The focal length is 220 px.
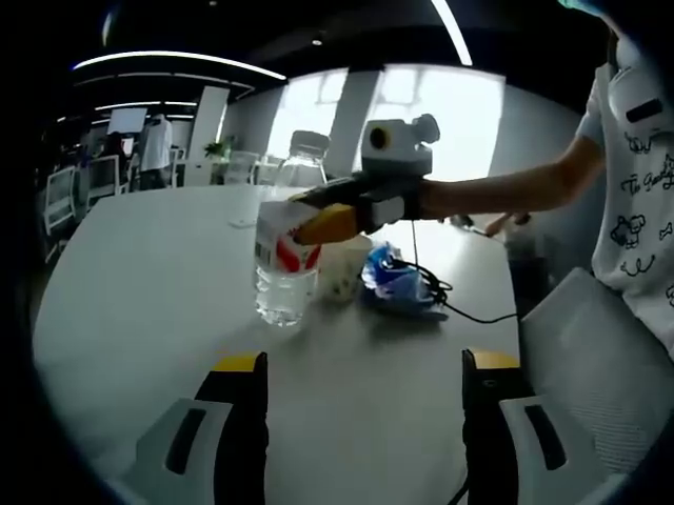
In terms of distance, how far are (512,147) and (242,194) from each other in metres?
2.450

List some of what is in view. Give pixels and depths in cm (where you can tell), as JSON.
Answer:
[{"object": "black cord", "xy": [443, 298]}, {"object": "small white cup", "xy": [339, 271], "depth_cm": 26.1}, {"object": "crumpled blue bag", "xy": [395, 276]}]

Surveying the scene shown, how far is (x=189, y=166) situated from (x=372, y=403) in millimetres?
3208

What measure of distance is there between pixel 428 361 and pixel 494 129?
2.618 m

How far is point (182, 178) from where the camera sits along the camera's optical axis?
206.1 centimetres

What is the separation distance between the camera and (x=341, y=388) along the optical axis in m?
0.165

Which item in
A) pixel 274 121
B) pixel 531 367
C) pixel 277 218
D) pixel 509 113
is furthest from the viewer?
pixel 274 121

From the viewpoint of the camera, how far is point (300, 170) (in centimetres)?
15.6

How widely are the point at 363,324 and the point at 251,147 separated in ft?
16.780

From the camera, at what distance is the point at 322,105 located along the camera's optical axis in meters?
2.969

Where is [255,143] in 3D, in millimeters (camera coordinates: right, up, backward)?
(-2210, 2488, -3951)

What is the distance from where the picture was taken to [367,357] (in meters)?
0.207

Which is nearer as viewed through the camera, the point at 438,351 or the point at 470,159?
the point at 438,351

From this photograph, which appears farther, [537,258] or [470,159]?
[470,159]

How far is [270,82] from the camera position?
3463 millimetres

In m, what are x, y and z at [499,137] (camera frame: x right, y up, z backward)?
(1.507, 1.297, -1.749)

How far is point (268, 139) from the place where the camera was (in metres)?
3.738

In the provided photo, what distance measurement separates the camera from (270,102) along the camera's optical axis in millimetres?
3566
